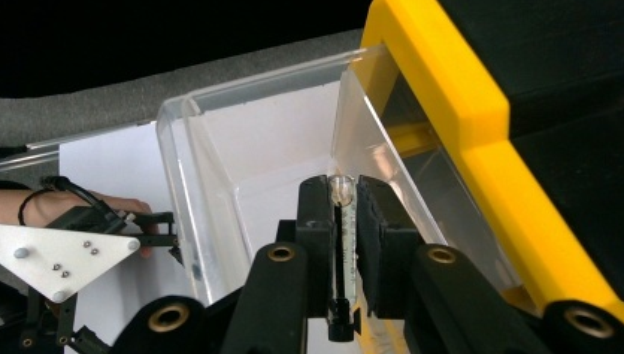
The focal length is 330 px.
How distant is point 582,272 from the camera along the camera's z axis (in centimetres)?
8.6

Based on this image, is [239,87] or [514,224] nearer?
[514,224]

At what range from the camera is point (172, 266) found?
37.3 cm

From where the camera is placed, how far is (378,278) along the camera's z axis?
0.07 metres

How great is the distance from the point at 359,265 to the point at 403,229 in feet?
0.07

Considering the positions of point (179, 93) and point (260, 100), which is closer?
point (260, 100)

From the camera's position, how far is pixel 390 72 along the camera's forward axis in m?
0.17

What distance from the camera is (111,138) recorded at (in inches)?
17.27

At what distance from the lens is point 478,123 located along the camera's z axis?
10.5 cm

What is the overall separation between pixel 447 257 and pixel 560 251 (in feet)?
0.14

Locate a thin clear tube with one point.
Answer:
(342, 223)

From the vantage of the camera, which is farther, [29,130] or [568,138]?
[29,130]

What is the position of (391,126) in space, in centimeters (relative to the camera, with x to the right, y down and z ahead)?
(5.1, -3.2, 20.8)

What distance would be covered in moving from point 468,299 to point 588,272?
0.182 ft

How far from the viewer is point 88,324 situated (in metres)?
0.34

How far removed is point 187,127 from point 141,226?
8.71 inches

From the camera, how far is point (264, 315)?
52 millimetres

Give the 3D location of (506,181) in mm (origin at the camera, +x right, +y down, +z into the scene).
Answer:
(60, 1, 100)
